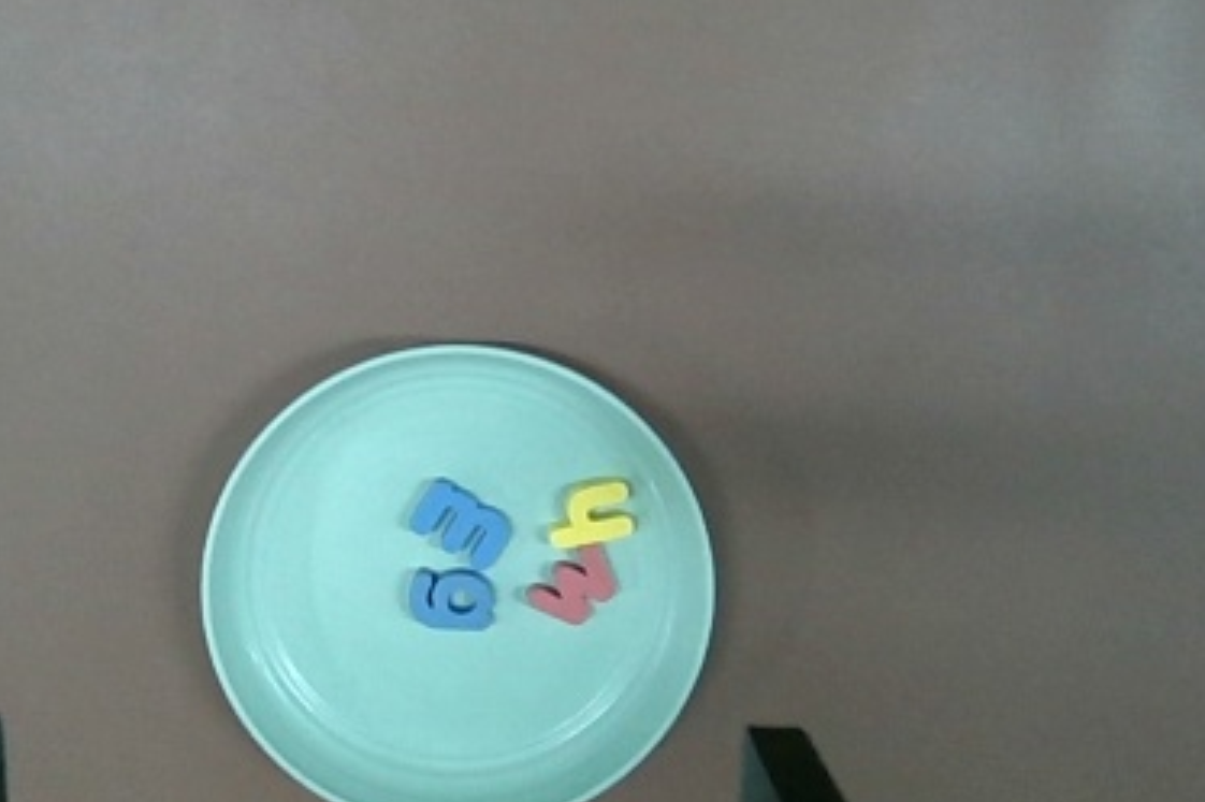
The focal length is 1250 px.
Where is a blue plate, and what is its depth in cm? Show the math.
Pixel: (439, 729)
Opposite edges: (204, 589), (713, 589)
Apparent span = 713 - 204 = 509 px
Actual span ≈ 19.9 cm
Depth = focal length · actual span / apparent span = 1250 · 19.9 / 509 = 48.9 cm
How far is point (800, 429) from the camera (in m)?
0.506
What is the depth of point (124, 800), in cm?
52.4
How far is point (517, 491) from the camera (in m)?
0.503
